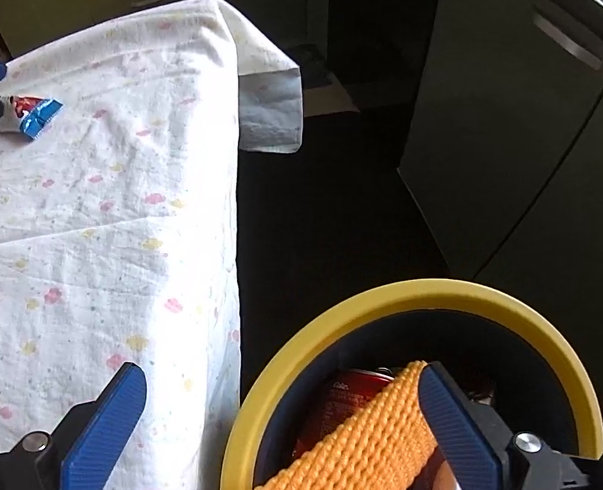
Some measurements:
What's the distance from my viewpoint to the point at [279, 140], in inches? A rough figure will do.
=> Close to 18 in.
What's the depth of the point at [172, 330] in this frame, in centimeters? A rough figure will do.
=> Somewhere near 15 cm.
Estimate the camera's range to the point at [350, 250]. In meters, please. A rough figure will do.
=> Depth: 0.95 m.
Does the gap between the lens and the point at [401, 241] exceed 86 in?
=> no
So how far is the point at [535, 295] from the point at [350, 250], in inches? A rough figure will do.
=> That's roughly 20 in.
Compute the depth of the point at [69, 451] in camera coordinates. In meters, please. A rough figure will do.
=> 0.06 m or so.
